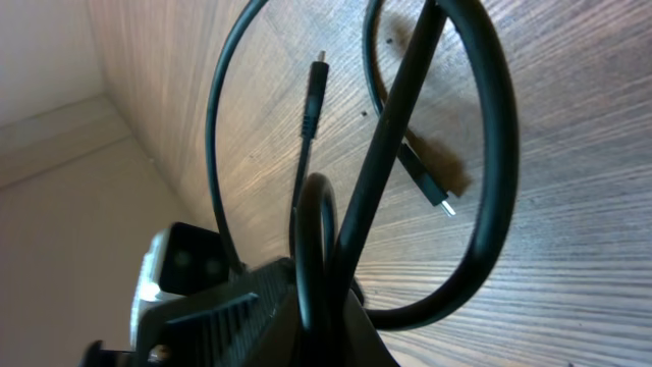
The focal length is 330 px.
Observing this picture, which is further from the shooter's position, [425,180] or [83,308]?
[83,308]

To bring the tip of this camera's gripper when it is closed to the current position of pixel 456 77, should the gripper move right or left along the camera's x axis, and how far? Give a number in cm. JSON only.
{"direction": "right", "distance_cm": 6.7}

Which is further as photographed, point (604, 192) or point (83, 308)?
point (83, 308)

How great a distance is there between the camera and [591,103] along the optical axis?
13.2cm

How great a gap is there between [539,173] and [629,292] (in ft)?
0.24

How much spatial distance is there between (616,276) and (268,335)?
0.18 m

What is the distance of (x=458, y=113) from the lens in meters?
0.17

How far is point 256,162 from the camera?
37.5cm

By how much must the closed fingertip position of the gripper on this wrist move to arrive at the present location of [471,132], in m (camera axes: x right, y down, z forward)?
(0.079, -0.062, 0.080)

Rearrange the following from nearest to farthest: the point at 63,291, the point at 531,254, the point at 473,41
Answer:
the point at 473,41 → the point at 531,254 → the point at 63,291

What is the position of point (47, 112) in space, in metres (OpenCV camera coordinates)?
(-0.570, -0.145, 0.676)

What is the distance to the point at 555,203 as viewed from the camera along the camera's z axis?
163mm

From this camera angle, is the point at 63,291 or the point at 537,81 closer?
the point at 537,81

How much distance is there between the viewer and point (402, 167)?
223mm

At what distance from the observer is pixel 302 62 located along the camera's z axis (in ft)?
0.78

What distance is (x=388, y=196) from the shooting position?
24.7 cm

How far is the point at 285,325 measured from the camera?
2.72 inches

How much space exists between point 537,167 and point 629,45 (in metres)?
0.06

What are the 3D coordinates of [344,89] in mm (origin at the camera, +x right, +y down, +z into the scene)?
(15, -63, 222)

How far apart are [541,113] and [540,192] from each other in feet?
0.14

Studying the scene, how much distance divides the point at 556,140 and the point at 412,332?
250 millimetres

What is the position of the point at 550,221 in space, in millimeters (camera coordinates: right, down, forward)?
(118, 20, 170)

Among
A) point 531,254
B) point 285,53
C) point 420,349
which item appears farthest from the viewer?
point 420,349

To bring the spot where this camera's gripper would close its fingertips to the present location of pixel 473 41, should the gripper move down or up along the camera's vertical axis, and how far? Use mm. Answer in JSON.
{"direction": "up", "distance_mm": 70}

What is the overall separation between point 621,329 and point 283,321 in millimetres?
201

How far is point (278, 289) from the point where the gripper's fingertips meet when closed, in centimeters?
1.7

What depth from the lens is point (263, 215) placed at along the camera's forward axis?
1.460 ft
